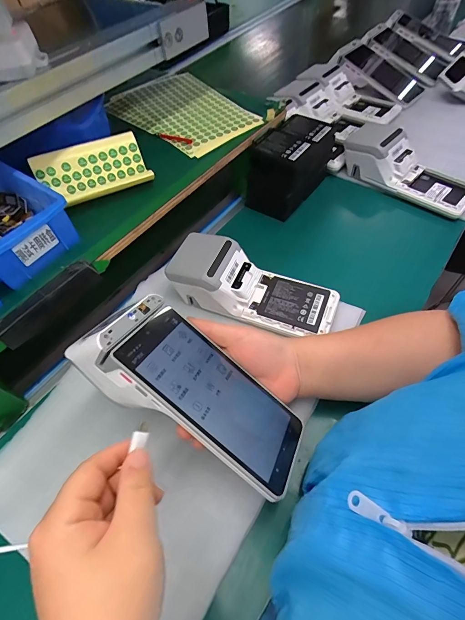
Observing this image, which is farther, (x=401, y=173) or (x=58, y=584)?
(x=401, y=173)

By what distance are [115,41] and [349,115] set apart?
0.444 meters

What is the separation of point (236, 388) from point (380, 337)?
0.148 metres

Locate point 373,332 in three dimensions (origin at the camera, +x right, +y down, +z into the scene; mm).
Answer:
(139, 22, 328)

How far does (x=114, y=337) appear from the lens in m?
0.250

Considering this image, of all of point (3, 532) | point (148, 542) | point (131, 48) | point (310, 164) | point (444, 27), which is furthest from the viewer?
point (444, 27)

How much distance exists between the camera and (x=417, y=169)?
53.1cm

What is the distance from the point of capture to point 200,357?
0.945 feet

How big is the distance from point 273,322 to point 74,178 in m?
0.289

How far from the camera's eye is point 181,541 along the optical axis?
0.933ft

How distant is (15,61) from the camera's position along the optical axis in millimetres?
321

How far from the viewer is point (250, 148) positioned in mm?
457

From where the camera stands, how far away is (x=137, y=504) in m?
0.187

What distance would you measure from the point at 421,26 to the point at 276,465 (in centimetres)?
111.7

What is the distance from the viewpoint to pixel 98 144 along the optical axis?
390 mm

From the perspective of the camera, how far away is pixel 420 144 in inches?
23.85

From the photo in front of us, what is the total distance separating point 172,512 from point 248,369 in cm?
14.0

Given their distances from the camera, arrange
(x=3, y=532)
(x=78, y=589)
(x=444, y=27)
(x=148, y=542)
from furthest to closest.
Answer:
1. (x=444, y=27)
2. (x=3, y=532)
3. (x=148, y=542)
4. (x=78, y=589)

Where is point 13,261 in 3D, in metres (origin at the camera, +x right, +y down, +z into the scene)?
(-0.204, -0.046, 0.311)

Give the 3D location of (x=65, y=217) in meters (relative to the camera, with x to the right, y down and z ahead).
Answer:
(-0.166, -0.092, 0.331)

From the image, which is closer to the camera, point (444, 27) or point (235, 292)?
point (235, 292)

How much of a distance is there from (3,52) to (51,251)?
0.190m
